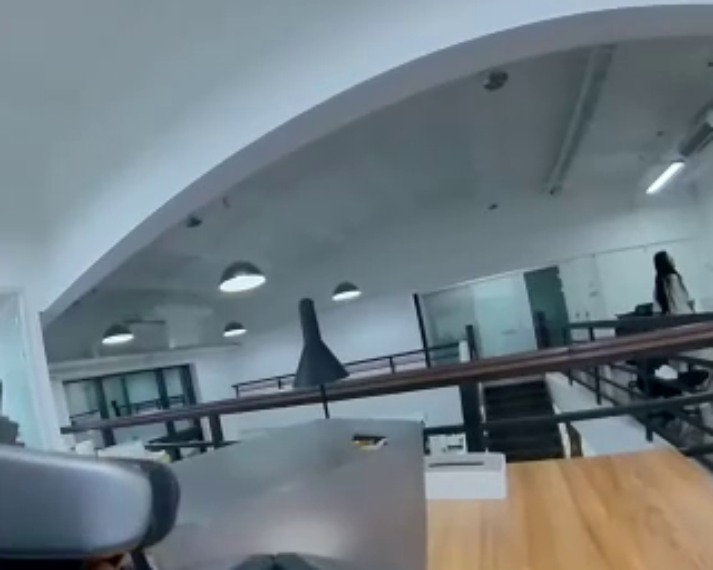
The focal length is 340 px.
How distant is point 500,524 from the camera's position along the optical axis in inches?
19.29

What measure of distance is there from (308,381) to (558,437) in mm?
4957

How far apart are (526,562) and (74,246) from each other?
3229mm

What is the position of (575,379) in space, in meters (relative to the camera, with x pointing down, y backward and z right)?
(1.110, -4.337, 3.085)

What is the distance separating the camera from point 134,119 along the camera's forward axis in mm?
2050

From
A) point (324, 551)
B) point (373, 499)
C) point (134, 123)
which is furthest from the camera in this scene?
point (134, 123)

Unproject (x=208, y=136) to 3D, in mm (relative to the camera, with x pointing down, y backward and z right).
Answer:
(-829, -1702, -739)

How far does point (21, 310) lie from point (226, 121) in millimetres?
2554

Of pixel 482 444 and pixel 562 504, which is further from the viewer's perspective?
pixel 482 444

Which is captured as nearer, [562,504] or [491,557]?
[491,557]

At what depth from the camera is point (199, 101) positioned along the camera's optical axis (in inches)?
70.35

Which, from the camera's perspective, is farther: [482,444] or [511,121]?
[511,121]

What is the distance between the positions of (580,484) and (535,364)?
55.1cm

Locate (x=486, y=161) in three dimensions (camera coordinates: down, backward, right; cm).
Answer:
(-171.6, -474.5, 178.2)

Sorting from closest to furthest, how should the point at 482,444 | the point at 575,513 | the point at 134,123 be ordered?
1. the point at 575,513
2. the point at 482,444
3. the point at 134,123

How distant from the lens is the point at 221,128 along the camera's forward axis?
5.472 feet

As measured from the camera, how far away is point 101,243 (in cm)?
202.3

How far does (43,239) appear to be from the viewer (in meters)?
2.508

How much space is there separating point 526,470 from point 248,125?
68.76 inches

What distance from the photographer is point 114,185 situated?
80.96 inches

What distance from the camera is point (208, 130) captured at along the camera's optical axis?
1710 millimetres

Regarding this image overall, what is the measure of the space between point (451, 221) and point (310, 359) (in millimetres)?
5658

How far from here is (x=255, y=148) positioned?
5.196ft
